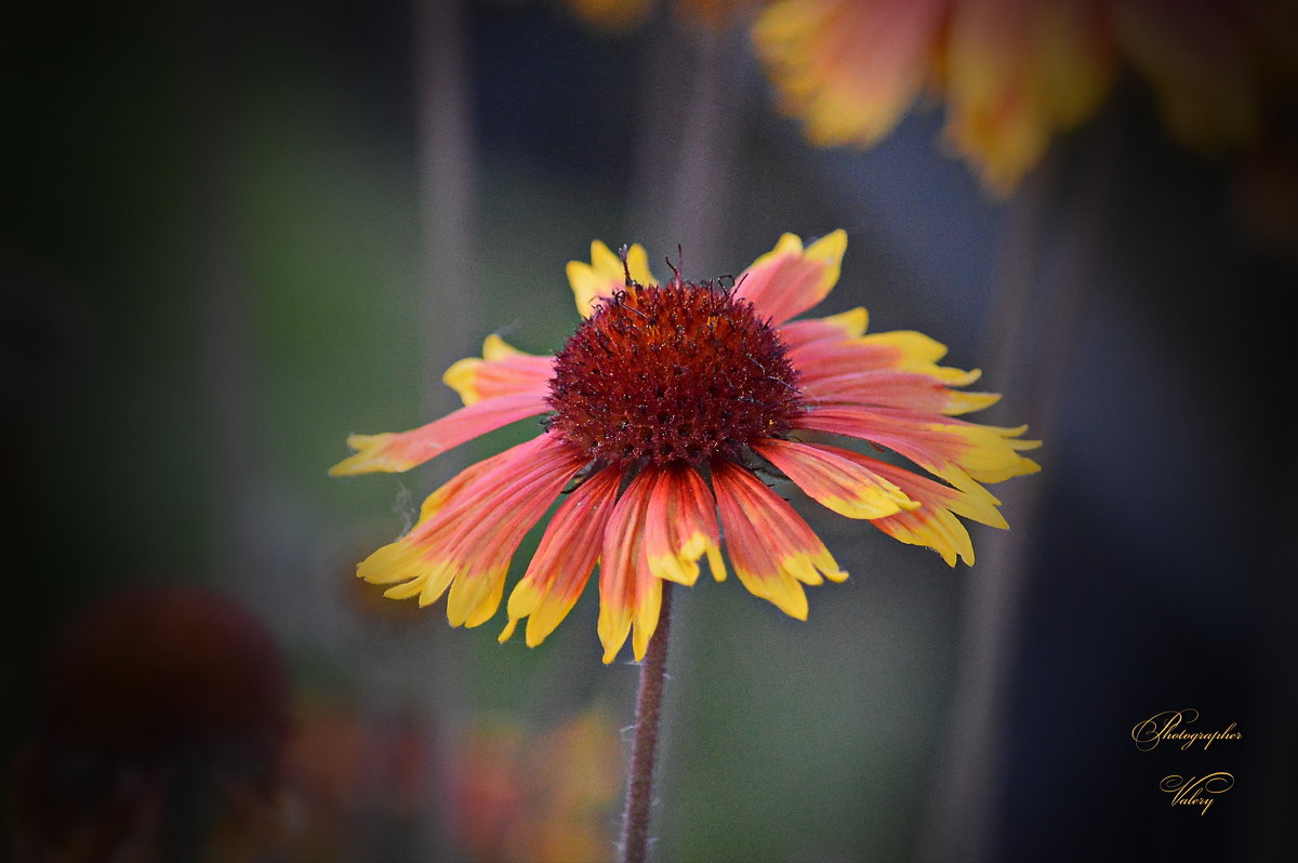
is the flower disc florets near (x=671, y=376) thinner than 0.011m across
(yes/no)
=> No
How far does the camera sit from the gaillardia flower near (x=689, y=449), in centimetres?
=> 10.6cm
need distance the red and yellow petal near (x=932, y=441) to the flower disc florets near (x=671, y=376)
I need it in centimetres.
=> 2.6cm
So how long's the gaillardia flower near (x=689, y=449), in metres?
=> 0.063m
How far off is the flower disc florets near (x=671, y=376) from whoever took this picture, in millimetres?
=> 108mm
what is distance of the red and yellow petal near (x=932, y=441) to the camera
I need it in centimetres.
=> 10.9cm
